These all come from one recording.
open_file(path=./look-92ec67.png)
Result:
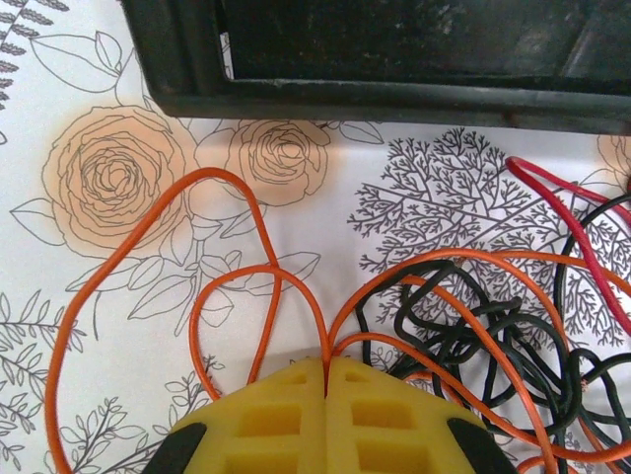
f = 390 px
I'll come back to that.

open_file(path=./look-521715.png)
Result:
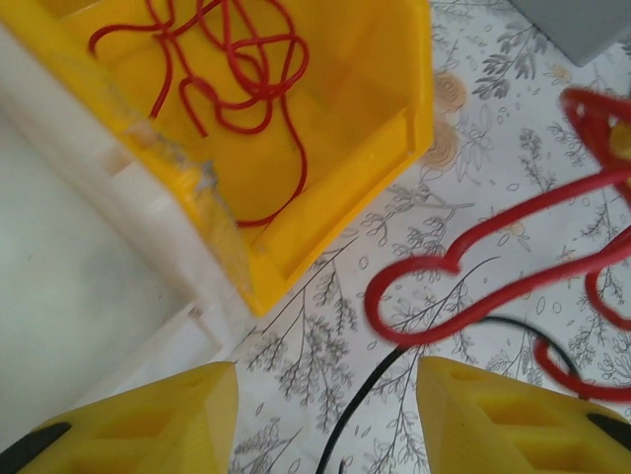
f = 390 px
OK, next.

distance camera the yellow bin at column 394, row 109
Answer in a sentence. The distance between the lens and the yellow bin at column 394, row 109 is 17.7 centimeters.
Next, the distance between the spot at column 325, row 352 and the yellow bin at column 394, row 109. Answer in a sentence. The distance from the spot at column 325, row 352 to the yellow bin at column 394, row 109 is 11.6 centimeters.
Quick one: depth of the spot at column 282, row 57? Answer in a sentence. Relative to the camera, the spot at column 282, row 57 sits at a depth of 20.2 centimeters.
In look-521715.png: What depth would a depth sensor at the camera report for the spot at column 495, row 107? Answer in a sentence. Along the camera's viewing axis, the spot at column 495, row 107 is 24.9 centimeters out.
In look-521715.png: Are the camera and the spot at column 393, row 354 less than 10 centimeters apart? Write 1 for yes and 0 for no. 0
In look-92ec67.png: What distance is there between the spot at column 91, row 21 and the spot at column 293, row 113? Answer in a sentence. The real-world distance between the spot at column 91, row 21 and the spot at column 293, row 113 is approximately 7.1 centimeters.
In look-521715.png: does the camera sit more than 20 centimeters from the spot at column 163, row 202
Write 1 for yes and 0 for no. 0
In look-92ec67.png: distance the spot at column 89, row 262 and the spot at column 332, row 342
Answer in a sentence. The Euclidean distance from the spot at column 89, row 262 to the spot at column 332, row 342 measures 6.5 centimeters.
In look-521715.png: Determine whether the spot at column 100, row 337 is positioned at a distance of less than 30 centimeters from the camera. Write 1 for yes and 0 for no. 1
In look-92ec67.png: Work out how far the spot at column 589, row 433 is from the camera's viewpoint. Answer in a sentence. The distance from the camera to the spot at column 589, row 433 comes out to 9.5 centimeters.
